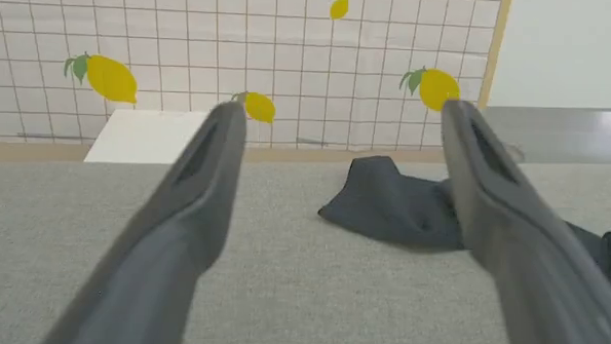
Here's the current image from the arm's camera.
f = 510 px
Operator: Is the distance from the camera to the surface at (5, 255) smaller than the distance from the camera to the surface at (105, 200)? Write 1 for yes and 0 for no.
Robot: 1
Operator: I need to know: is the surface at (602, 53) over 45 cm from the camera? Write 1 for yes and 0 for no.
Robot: 1
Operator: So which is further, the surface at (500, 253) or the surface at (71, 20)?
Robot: surface at (71, 20)
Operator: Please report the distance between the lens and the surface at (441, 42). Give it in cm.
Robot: 87.7
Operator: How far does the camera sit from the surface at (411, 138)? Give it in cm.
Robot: 99.2
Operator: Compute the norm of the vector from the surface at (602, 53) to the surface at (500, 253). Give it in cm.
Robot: 125.0
